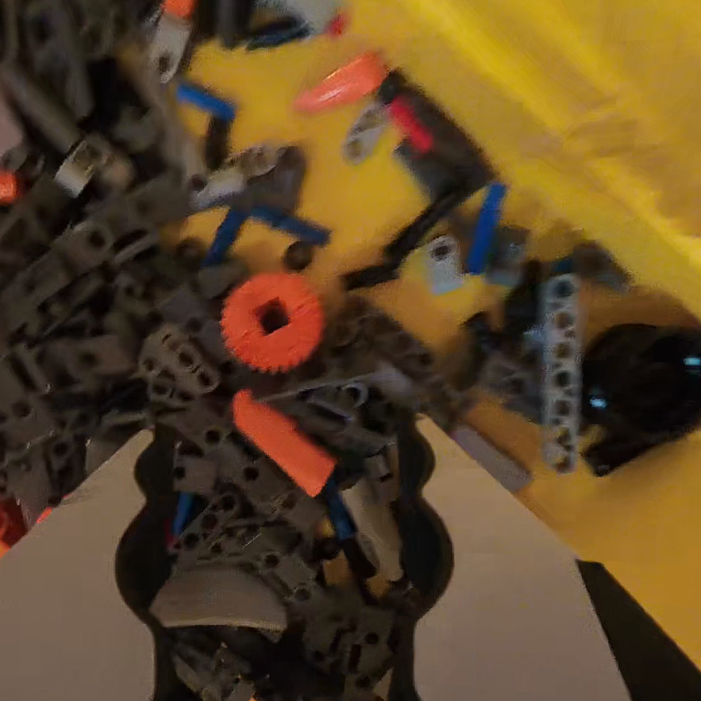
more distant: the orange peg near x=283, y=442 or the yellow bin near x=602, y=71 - the orange peg
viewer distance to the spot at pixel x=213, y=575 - 7.7 in
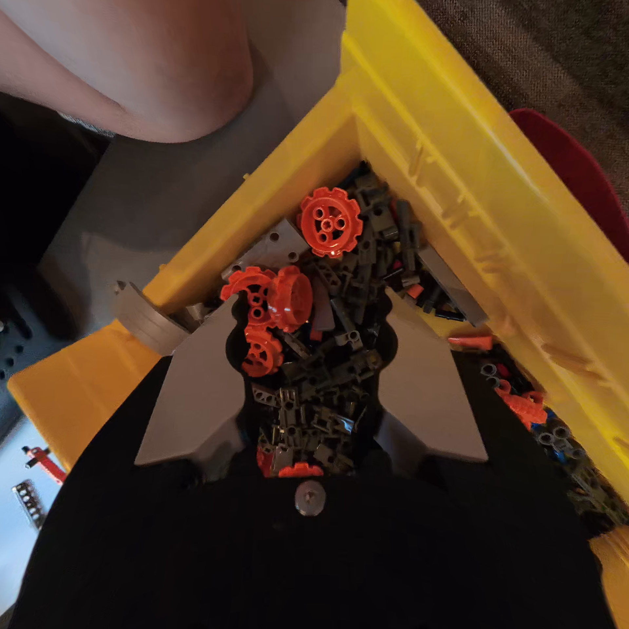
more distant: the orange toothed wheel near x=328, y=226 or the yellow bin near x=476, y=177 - the orange toothed wheel
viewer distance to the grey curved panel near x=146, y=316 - 6.2 in
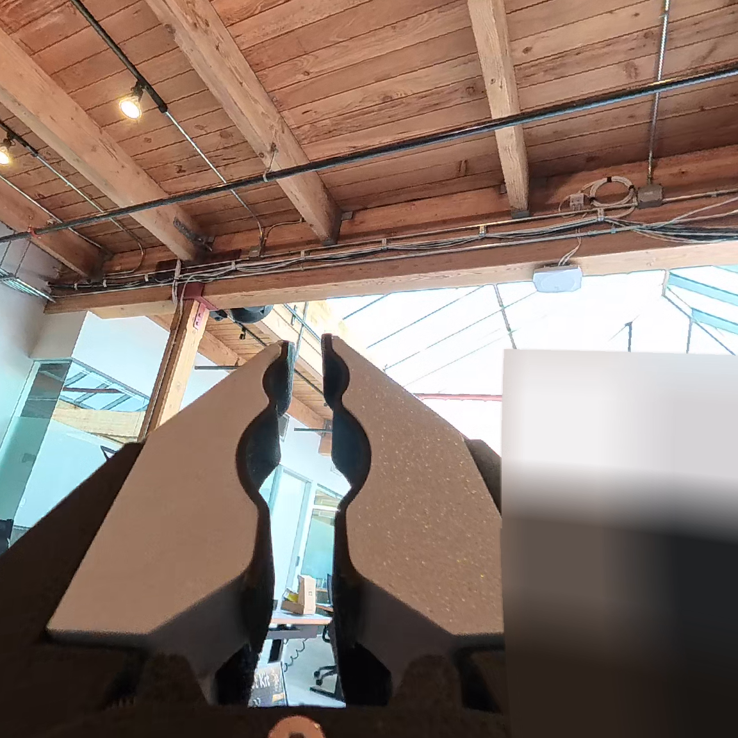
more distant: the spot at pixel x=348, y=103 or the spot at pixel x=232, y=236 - the spot at pixel x=232, y=236
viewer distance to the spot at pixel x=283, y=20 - 97.7 in
